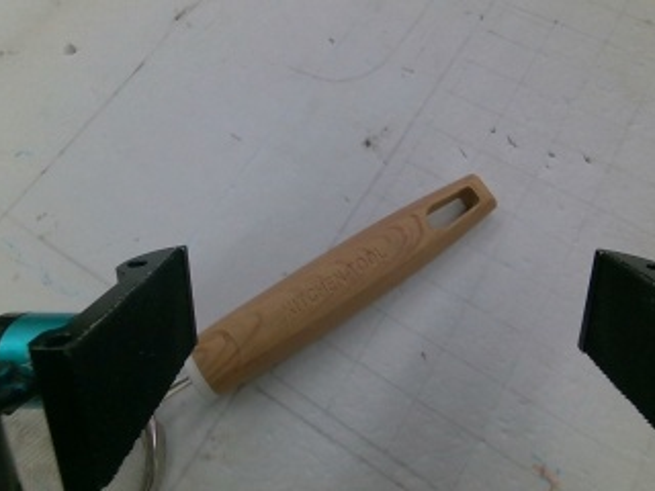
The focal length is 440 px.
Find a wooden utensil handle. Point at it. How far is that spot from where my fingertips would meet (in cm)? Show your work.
Where the fingertips would meet: at (384, 270), depth ≈ 11.2 cm
Wooden utensil handle: at (344, 285), depth ≈ 14.9 cm
Forward = object depth - fingertip depth = 14.9 - 11.2 = 3.7 cm
Right of the fingertips ≈ -1.0 cm
Down from the fingertips ≈ 0.7 cm
Straight-line distance = sqrt(forward^2 + right^2 + down^2) = sqrt(3.7^2 + (-1.0)^2 + 0.7^2) = 3.9 cm
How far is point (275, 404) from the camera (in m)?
0.150
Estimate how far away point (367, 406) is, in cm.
14.8
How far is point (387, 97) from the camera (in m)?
0.195
